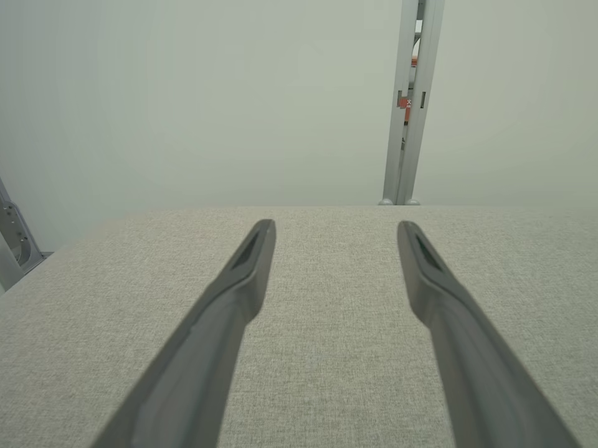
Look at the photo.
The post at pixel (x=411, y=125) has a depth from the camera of 66.5 centimetres.
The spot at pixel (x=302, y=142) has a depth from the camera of 70.1 centimetres.
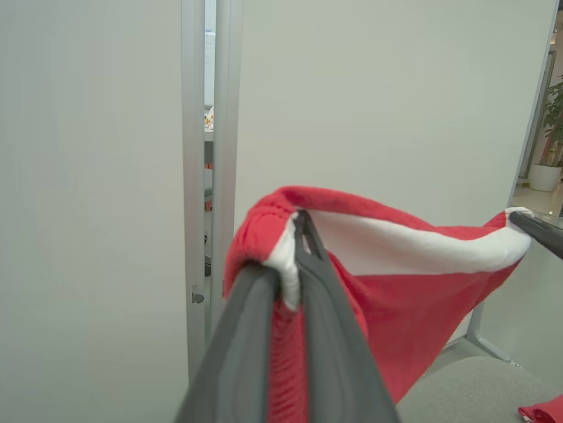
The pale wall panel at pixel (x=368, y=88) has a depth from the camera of 53.4 centimetres.
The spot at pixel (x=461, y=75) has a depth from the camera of 63.8 centimetres.
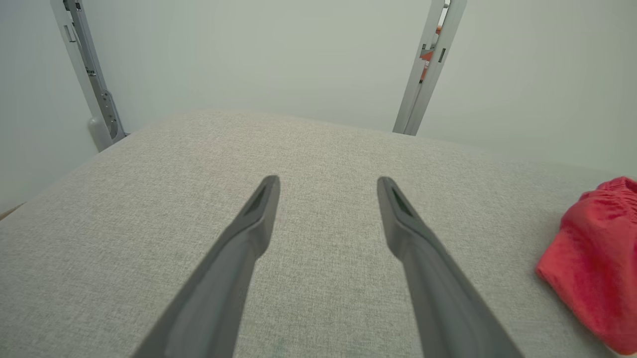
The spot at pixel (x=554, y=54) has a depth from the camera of 59.5 centimetres.
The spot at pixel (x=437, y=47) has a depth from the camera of 62.8 centimetres.
